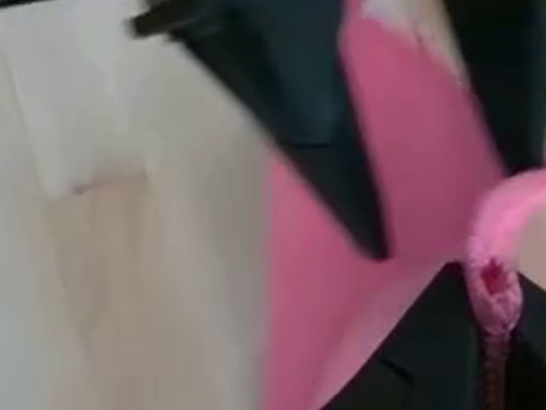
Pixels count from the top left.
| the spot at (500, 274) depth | 9.4 cm |
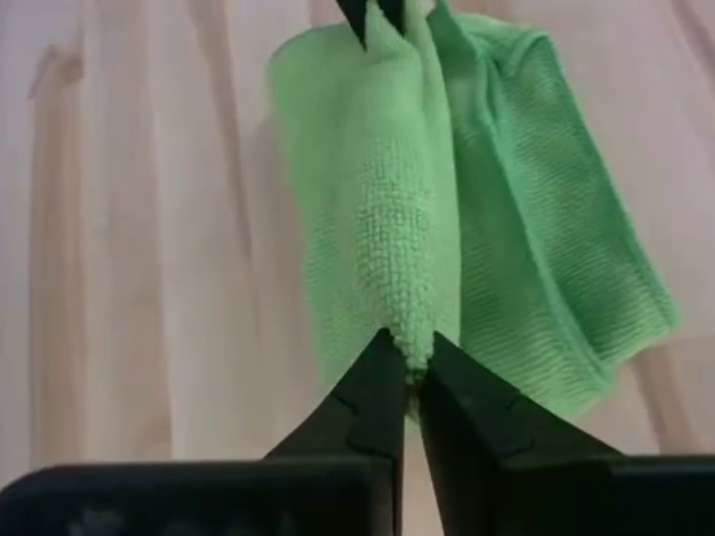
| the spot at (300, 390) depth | 19.5 cm |
